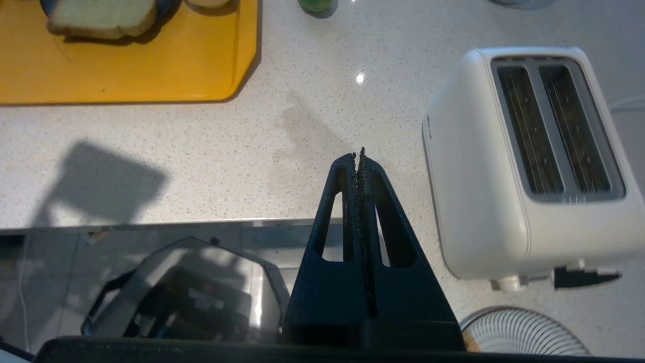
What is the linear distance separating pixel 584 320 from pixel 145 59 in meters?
0.69

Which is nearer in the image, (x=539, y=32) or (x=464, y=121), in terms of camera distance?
(x=464, y=121)

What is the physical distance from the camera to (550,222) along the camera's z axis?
0.26 metres

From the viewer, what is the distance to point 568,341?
1.167 ft

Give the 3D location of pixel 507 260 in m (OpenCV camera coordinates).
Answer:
(0.156, 0.067, 0.278)

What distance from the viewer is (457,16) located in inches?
21.38

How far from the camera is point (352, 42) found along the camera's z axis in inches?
20.26

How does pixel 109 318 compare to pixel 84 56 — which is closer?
pixel 84 56

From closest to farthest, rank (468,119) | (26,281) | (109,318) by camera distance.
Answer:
(468,119) < (109,318) < (26,281)

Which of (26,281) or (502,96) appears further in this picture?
(26,281)

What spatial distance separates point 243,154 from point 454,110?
0.884 ft

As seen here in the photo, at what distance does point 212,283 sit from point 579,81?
98.3cm

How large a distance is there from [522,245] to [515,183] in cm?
5.1

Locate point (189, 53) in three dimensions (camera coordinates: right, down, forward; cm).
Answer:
(-20.4, -19.5, 49.1)

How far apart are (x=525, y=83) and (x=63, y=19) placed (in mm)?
597

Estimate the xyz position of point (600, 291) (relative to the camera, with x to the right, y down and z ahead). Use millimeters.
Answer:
(346, 137, 406)

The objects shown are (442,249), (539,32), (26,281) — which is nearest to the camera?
(442,249)

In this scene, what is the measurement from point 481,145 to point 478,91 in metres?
0.05

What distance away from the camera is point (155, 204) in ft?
1.36

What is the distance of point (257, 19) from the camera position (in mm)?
520

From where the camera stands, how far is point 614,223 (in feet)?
0.86

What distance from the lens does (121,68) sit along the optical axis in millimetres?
476

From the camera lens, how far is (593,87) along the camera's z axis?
298mm
